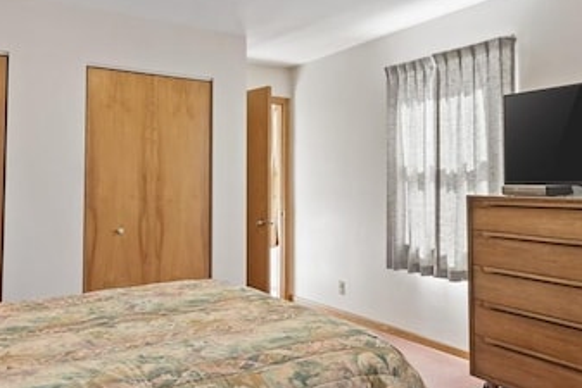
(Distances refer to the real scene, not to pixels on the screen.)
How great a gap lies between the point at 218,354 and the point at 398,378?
0.56m

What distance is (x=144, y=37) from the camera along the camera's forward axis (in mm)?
3792

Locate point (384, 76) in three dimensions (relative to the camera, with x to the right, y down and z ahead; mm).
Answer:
(798, -996, 4355)

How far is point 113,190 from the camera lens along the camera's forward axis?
3.69 metres

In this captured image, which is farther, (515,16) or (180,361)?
(515,16)

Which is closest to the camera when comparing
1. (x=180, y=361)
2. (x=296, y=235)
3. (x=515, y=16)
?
(x=180, y=361)

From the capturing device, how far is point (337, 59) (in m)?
4.89

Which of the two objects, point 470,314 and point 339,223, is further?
point 339,223

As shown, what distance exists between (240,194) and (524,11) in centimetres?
241

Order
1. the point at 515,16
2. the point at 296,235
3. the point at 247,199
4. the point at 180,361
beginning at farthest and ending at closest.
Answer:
1. the point at 296,235
2. the point at 247,199
3. the point at 515,16
4. the point at 180,361

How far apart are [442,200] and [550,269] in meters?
1.31

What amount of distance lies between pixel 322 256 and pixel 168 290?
302 cm

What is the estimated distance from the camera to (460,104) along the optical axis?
11.7 ft

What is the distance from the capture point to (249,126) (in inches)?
182

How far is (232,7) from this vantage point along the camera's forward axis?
3.55 metres

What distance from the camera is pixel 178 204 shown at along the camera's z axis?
3.94 meters

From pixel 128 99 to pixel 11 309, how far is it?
6.74 ft

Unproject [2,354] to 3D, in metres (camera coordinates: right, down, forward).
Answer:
(-0.82, 0.46, 1.52)

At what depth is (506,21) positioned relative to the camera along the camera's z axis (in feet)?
10.9

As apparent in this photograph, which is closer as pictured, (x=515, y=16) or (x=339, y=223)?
(x=515, y=16)

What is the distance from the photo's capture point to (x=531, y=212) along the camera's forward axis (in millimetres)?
2554

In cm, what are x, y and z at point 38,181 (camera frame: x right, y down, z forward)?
(-162, -8, 341)

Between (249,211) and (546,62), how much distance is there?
2.61 meters
